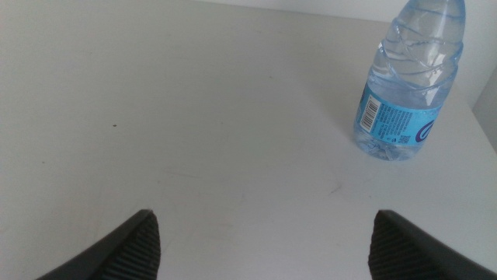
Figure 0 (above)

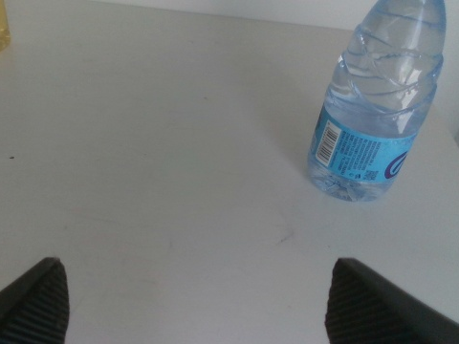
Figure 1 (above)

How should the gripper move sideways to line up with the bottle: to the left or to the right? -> right
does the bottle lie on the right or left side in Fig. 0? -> right
